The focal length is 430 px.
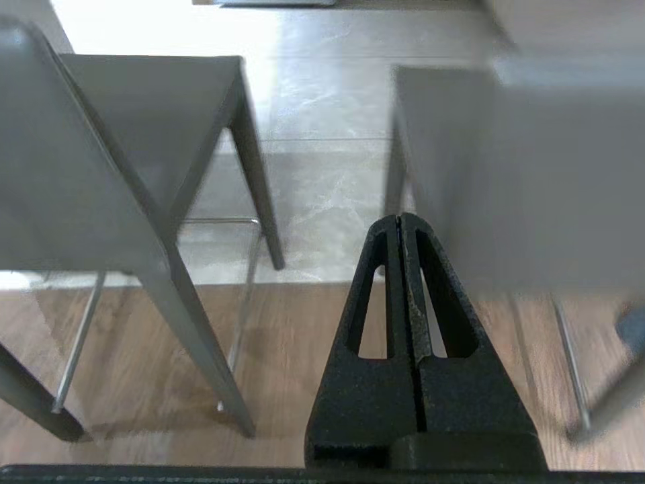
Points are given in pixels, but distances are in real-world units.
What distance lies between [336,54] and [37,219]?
5.626 ft

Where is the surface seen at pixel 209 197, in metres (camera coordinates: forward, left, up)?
(1.348, 0.333, 0.134)

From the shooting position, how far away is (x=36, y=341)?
1.062 metres

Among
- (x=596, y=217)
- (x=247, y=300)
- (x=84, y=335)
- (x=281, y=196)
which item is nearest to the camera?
(x=596, y=217)

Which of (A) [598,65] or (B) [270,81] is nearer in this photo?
(A) [598,65]

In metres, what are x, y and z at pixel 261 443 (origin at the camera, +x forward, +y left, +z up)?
(0.886, 0.119, -0.405)

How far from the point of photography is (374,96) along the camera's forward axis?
167.5 centimetres

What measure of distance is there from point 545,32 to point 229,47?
1296 mm

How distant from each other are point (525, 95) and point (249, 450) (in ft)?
2.786

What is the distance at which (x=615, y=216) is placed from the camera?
32.9 cm

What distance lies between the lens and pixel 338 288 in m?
1.107

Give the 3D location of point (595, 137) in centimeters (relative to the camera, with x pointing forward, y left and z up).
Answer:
(27.1, -18.2, 7.0)

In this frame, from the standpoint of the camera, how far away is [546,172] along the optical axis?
297 mm

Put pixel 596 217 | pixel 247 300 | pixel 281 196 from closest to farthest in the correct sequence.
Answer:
pixel 596 217 → pixel 247 300 → pixel 281 196

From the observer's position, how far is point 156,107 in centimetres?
62.9

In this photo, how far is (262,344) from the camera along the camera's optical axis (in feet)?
3.357

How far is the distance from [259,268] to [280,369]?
0.289 metres

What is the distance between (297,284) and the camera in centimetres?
112.4

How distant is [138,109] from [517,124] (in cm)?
53.4

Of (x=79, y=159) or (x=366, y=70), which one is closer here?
(x=79, y=159)

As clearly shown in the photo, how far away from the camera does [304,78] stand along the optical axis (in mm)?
1784

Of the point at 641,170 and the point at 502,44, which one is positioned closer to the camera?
the point at 641,170

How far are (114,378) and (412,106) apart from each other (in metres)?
0.850
